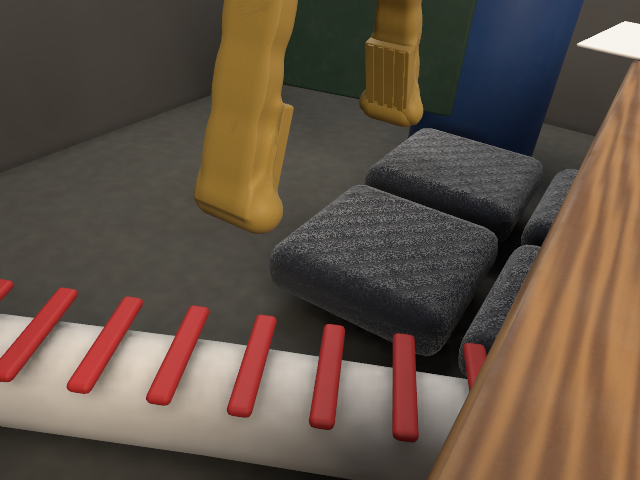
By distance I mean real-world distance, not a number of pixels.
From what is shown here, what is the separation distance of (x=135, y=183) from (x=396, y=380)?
1264 mm

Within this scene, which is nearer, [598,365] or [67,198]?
[598,365]

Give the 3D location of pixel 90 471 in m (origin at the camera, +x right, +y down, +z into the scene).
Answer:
(-0.412, 0.415, 0.928)

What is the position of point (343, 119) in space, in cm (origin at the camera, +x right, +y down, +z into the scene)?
(10.8, -55.4, 238.2)

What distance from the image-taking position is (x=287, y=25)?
14.2 cm

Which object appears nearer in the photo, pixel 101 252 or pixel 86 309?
pixel 86 309

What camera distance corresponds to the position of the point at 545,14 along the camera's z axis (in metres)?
1.553

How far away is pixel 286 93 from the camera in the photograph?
2.613 meters

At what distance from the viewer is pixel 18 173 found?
1.773 m

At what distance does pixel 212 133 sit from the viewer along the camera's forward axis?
0.155 metres

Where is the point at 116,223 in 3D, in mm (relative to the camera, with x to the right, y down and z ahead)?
(-617, -50, 1570)

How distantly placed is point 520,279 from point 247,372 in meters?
0.656

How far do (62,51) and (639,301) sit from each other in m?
1.967

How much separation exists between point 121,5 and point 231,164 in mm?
2096

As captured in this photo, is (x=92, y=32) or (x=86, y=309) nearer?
(x=86, y=309)

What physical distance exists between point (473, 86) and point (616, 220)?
4.641ft

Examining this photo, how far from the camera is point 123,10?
1.946 meters

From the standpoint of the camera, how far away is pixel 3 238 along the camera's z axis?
4.820ft

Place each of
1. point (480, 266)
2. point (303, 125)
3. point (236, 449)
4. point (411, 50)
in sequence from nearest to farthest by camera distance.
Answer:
1. point (411, 50)
2. point (236, 449)
3. point (480, 266)
4. point (303, 125)

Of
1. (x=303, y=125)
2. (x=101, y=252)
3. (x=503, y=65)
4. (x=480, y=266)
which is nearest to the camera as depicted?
(x=480, y=266)

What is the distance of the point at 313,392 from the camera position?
0.833 meters

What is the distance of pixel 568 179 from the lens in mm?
1540

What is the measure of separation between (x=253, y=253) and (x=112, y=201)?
1.751 feet
